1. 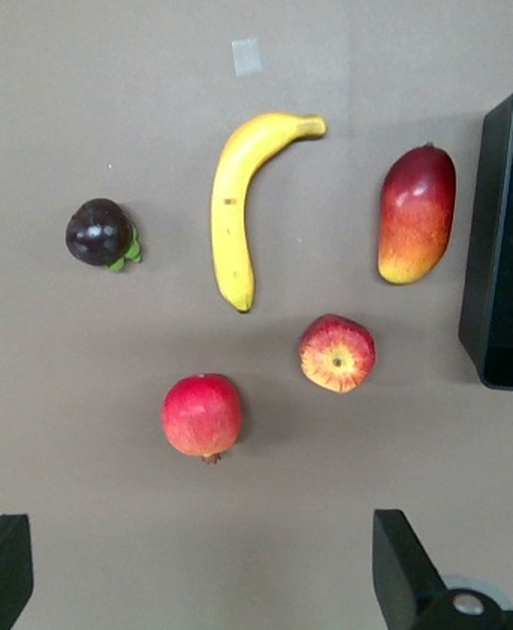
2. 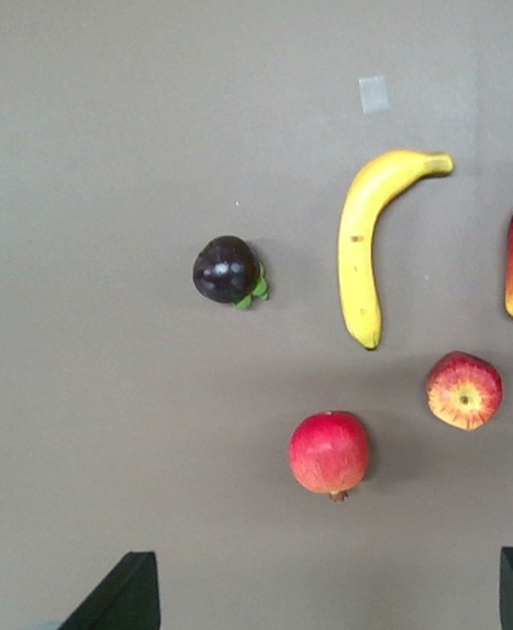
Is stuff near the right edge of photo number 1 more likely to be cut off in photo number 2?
Yes
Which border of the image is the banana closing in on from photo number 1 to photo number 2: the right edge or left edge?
Right edge
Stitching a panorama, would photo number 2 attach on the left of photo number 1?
Yes
